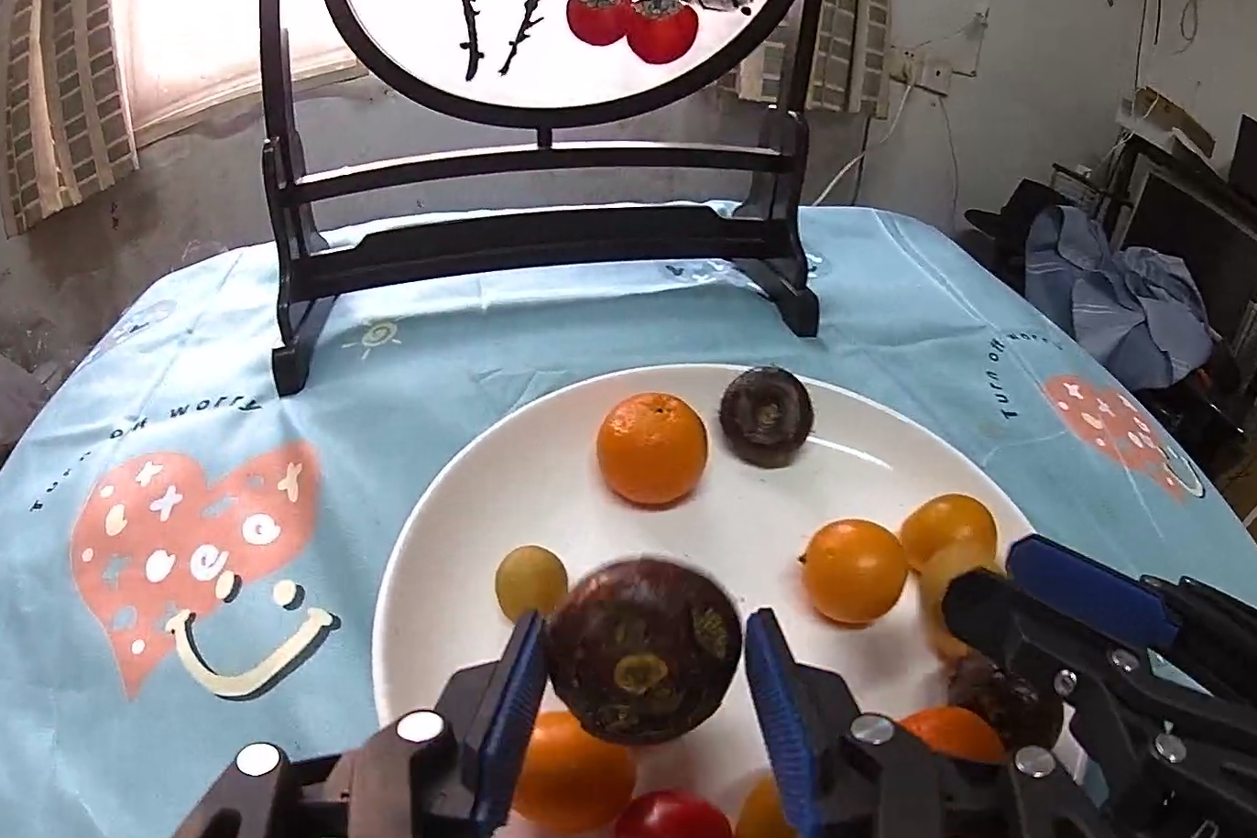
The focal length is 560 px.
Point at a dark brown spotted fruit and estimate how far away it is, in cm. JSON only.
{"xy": [645, 651], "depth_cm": 10.5}
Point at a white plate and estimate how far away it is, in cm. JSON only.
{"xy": [883, 447], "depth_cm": 25.1}
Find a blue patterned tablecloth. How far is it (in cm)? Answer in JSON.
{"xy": [196, 556], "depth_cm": 19.1}
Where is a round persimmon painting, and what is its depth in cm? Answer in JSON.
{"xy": [552, 34], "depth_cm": 25.7}
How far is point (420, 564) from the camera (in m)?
0.178
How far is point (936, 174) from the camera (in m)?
0.989
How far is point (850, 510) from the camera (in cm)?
24.2
